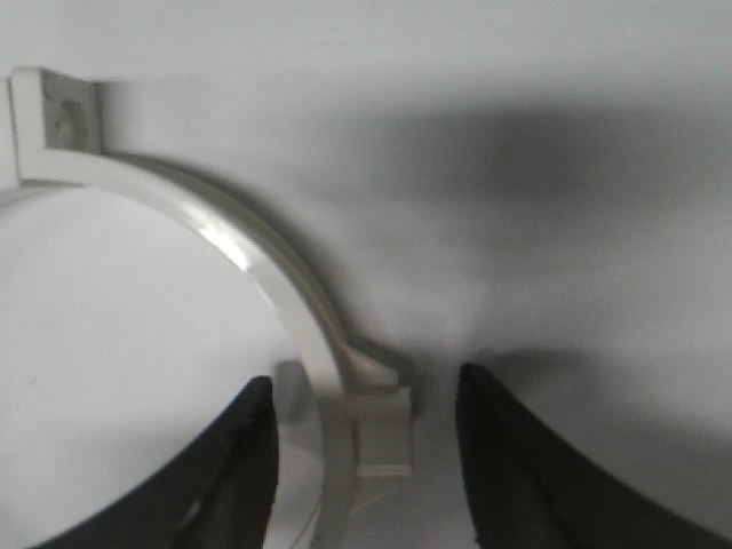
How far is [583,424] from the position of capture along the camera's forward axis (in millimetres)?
124

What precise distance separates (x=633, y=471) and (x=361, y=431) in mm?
62

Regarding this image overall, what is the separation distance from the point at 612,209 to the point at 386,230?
0.155 feet

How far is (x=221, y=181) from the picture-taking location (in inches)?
4.74

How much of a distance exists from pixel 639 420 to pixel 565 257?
0.129ft

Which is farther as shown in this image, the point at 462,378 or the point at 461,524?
the point at 461,524

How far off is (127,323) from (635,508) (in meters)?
0.104

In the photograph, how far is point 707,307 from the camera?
120 mm

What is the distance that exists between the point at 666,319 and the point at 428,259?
52mm

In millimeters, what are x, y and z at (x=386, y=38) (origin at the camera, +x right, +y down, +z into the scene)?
(5, -46, 116)

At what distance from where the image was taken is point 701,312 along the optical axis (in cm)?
12.0

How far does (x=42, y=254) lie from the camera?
0.125m

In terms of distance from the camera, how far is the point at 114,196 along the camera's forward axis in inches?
4.78

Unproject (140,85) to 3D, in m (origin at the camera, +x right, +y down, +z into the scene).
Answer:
(-0.046, -0.037, 0.119)

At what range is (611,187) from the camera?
0.387 ft

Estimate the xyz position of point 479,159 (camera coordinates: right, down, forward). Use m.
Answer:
(0.025, -0.021, 0.118)

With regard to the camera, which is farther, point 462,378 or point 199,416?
point 199,416

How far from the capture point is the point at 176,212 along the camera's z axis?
0.344 feet

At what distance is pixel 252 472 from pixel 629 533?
0.180ft

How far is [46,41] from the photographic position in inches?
4.68
